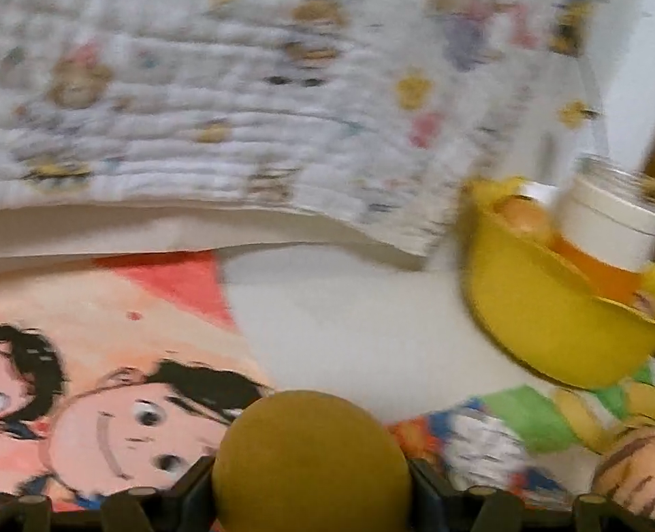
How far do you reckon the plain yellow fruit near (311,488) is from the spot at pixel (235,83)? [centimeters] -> The Euclidean distance from the plain yellow fruit near (311,488) to the spot at pixel (235,83) measures 20.7 cm.
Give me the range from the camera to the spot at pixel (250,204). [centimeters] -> Relative to the camera, the spot at pixel (250,204) sits at a depth of 29.6 cm.
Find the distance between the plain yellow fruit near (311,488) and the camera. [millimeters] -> Measured from the camera, the plain yellow fruit near (311,488) is 114 mm away.
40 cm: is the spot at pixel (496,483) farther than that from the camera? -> no
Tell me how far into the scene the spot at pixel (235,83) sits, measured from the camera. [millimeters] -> From the lens, the spot at pixel (235,83) is about 250 mm away.
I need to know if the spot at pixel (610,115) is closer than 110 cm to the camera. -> yes
